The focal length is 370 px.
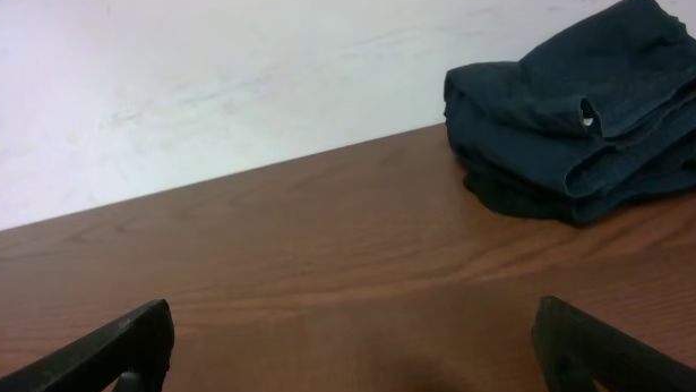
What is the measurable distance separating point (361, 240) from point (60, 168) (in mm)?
603

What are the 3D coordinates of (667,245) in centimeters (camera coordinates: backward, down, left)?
(-28.5, 3.9, -25.2)

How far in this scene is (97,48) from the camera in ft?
1.82

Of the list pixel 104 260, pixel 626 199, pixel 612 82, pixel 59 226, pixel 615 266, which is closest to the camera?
pixel 615 266

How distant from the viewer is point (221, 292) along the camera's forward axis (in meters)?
0.39

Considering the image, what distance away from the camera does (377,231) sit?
1.323 feet

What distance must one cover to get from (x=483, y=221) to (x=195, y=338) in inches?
11.80

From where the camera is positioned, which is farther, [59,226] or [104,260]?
[59,226]

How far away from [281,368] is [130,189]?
0.54 meters

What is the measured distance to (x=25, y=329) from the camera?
424 mm

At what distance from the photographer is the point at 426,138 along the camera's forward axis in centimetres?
56.6

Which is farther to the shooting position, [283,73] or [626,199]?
[283,73]

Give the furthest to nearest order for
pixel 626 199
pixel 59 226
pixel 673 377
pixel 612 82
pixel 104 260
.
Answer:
pixel 59 226 → pixel 104 260 → pixel 612 82 → pixel 626 199 → pixel 673 377

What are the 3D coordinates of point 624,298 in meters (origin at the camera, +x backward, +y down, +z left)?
(-0.258, 0.073, -0.197)

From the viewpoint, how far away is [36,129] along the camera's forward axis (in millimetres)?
624

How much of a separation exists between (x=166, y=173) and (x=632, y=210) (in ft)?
2.20

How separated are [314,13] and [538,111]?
35.1cm

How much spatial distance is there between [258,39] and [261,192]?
226 millimetres

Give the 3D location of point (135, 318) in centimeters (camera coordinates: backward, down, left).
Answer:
(-8.3, 2.8, 4.8)

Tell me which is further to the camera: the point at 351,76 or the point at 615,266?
the point at 351,76

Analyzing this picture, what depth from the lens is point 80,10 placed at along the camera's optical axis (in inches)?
20.84

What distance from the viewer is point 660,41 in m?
0.39

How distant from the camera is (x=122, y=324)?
0.08 m
